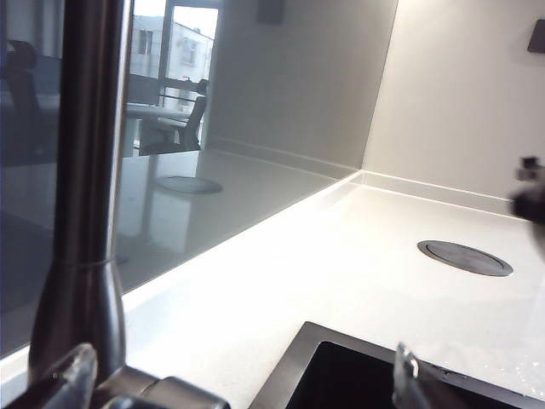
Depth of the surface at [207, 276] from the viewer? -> 42.5 cm
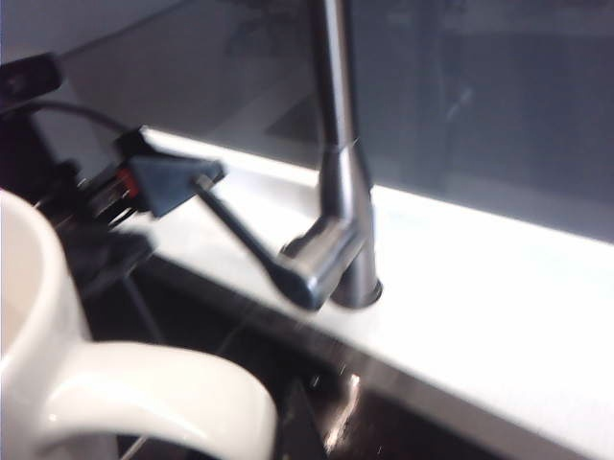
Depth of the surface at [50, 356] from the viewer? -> 6.7 cm
